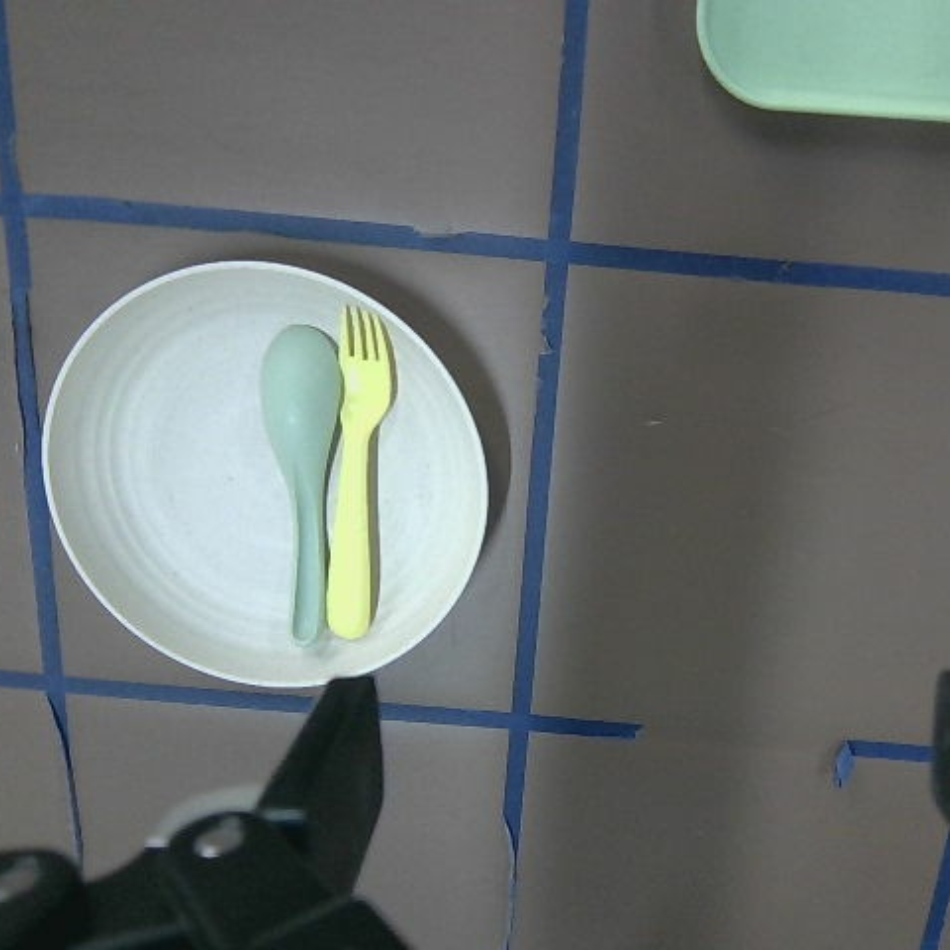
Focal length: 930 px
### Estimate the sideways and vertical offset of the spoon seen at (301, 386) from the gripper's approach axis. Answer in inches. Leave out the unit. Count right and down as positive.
(-5.7, -0.9)

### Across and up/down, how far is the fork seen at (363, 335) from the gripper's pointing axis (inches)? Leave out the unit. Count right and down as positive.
(-4.6, -1.8)

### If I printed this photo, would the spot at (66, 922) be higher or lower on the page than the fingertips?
lower

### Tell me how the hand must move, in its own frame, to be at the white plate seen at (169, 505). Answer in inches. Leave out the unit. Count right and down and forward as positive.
(-8.5, 1.4, 10.8)

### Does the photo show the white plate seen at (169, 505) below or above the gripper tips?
above

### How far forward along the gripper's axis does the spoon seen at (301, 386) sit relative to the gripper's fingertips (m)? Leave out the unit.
0.258

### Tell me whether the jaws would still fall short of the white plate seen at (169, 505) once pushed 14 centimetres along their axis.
yes

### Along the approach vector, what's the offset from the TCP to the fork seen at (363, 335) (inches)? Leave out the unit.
10.3

